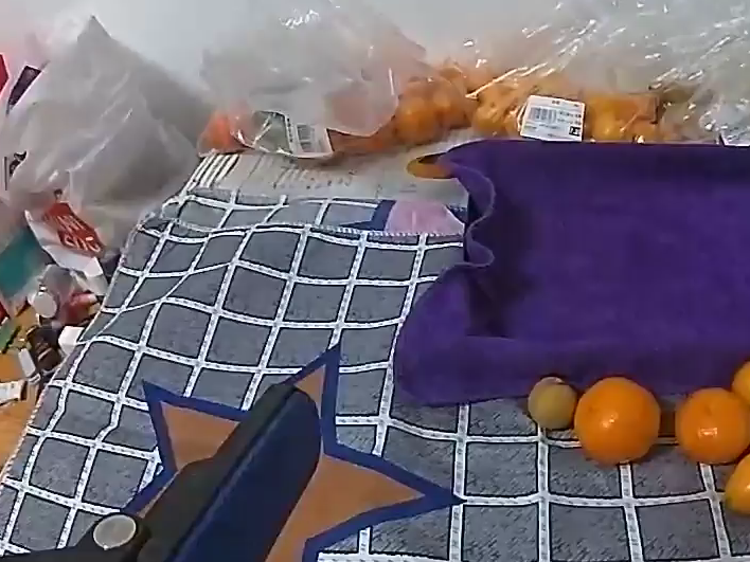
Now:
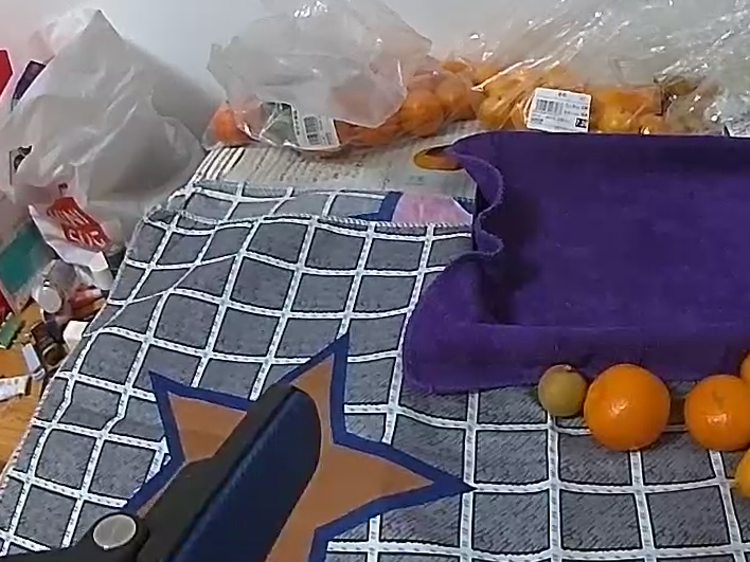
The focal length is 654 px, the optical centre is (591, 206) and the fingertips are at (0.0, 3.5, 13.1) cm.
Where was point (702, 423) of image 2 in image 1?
[693, 436]
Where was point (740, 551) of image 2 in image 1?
out of view
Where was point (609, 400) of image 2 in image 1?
[600, 412]
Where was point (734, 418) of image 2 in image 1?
[725, 431]
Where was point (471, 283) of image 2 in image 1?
[463, 294]
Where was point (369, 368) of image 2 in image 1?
[360, 379]
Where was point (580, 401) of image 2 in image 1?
[570, 413]
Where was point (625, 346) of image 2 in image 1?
[618, 359]
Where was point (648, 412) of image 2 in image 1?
[639, 425]
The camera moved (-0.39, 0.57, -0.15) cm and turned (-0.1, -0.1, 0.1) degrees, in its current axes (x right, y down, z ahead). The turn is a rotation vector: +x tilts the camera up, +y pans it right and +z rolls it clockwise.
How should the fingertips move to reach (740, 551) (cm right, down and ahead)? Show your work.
Same point in image 1: out of view, so can't triangulate
Depth ≈ 26.7 cm
Right of the camera ≈ 6.9 cm
Down from the camera ≈ 16.0 cm
From the fingertips = (right, down, depth) − fingertips = (6.9, 16.0, 26.7) − (0.0, 3.5, 13.1) = (6.9, 12.5, 13.6) cm
Between the fingers? no
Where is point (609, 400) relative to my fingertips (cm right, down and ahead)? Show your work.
Same point in image 1: (600, 412)
Lens distortion: too large to triangulate
Depth ≈ 30.5 cm
Right of the camera ≈ 0.9 cm
Down from the camera ≈ 9.3 cm
From the fingertips = (right, down, depth) − fingertips = (0.9, 9.3, 30.5) − (0.0, 3.5, 13.1) = (0.9, 5.8, 17.4) cm
Between the fingers? no
